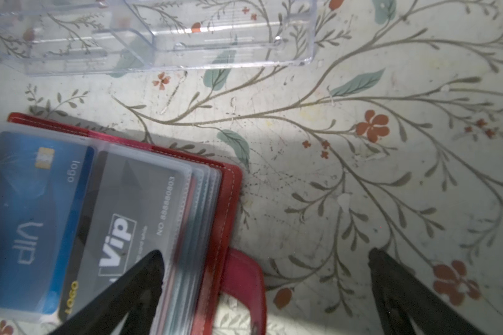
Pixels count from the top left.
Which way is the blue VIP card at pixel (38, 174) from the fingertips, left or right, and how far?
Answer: 12.8cm left
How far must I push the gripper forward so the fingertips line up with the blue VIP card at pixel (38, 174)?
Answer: 3.2cm
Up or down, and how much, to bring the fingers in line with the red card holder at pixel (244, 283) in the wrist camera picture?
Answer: 1.9cm down
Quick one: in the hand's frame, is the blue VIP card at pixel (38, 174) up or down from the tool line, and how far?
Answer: 2.3cm up
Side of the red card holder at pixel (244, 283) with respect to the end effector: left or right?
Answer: left
